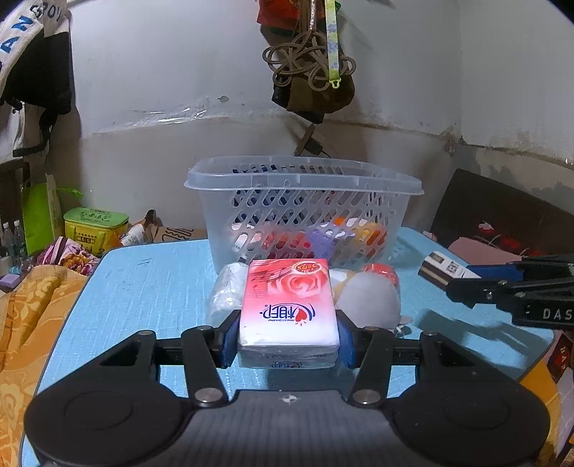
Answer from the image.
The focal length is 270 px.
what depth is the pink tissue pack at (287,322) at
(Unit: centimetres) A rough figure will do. 13 centimetres
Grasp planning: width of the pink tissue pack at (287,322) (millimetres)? 49 millimetres
